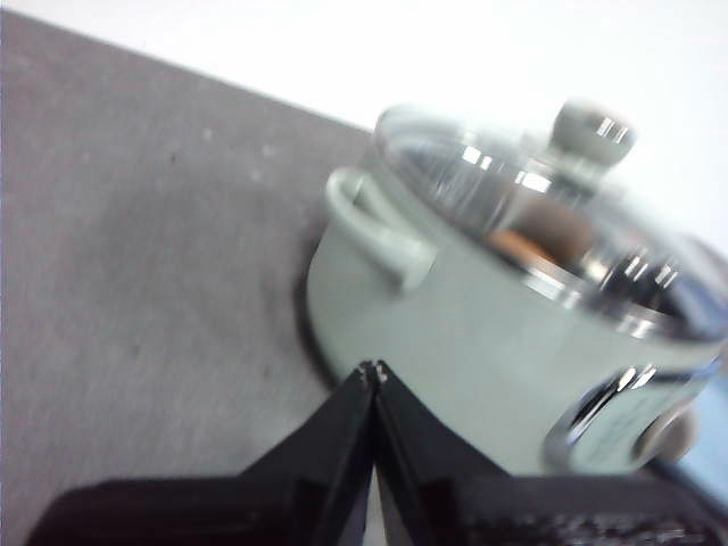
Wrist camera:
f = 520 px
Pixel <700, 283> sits 34.2 centimeters from the camera.
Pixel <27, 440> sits 22.0 centimeters from the camera.
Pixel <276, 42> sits 70.2 centimeters from the camera.
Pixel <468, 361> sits 24.2 centimeters from the camera.
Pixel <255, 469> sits 8.1 centimeters from the camera.
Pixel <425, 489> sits 7.0 centimeters from the camera.
